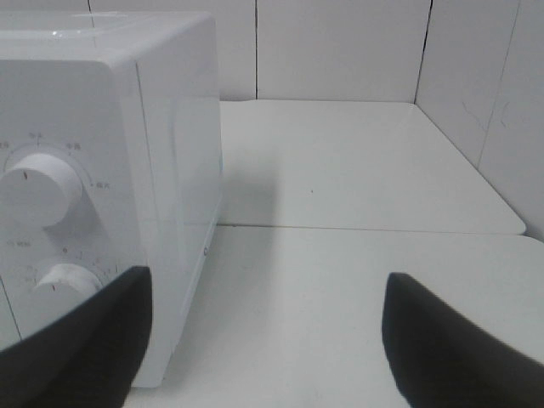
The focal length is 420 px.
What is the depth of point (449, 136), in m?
0.724
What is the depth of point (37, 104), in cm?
19.8
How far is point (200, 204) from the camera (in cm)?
38.6
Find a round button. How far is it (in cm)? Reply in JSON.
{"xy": [40, 189], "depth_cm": 20.7}
